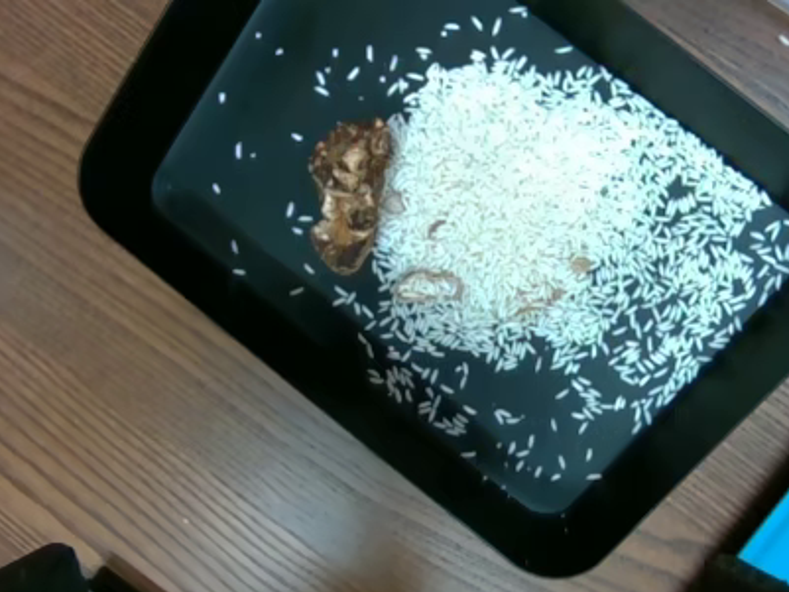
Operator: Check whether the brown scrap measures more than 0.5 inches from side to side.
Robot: yes
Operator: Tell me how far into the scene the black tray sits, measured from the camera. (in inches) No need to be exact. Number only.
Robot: 11
